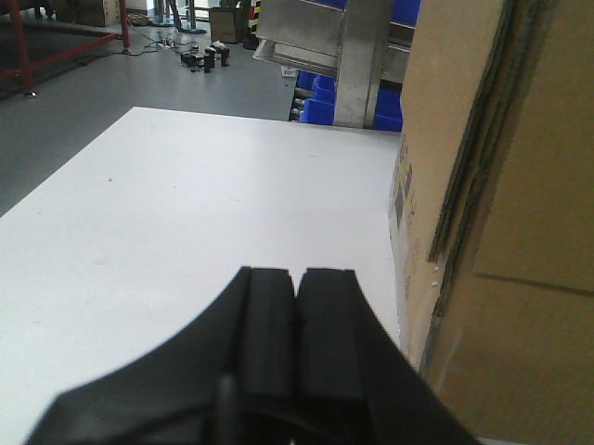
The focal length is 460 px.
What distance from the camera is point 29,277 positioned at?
346 millimetres

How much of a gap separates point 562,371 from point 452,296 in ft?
0.253

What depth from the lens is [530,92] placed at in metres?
0.157

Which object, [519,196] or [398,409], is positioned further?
[519,196]

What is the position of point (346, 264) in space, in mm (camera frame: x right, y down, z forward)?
(53, 54, 396)

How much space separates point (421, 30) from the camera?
0.364 metres

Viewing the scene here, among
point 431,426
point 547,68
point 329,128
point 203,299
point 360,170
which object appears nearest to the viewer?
point 431,426

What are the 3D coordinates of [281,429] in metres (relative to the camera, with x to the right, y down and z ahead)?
(-0.001, 0.035, 0.070)

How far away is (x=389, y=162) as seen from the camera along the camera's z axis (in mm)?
605

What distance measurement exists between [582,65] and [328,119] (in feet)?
1.954

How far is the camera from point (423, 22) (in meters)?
0.359

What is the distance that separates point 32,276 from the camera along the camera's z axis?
34.7cm

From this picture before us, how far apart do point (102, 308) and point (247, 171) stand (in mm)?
267

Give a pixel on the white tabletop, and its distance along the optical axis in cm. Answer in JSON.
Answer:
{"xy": [205, 212], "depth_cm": 45.3}

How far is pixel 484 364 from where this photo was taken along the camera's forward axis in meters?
0.229

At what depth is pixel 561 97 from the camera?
0.157 m

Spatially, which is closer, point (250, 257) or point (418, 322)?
point (418, 322)

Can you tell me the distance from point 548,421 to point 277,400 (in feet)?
0.801
